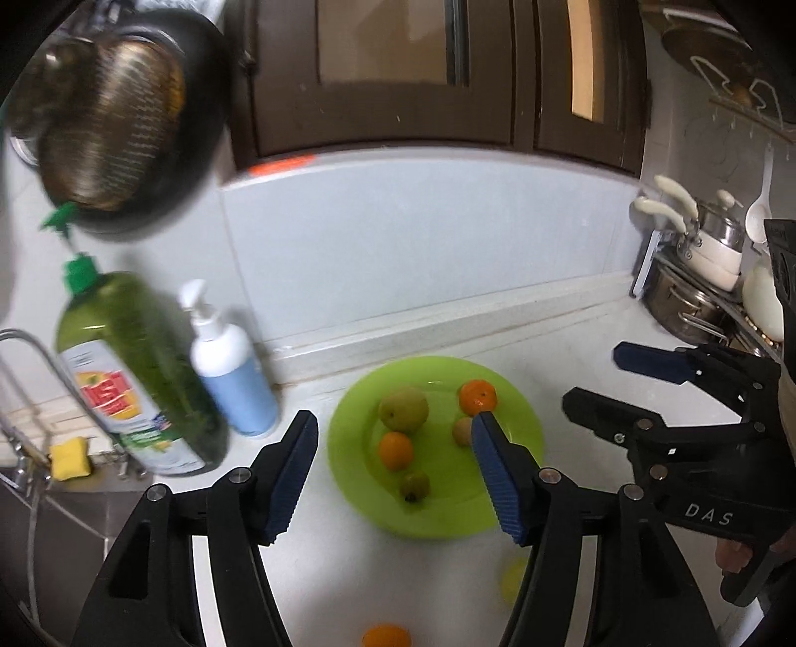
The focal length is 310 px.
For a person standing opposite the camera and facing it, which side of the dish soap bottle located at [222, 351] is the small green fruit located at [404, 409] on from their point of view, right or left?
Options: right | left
left
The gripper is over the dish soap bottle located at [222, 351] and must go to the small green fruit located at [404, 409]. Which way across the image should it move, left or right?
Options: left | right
right
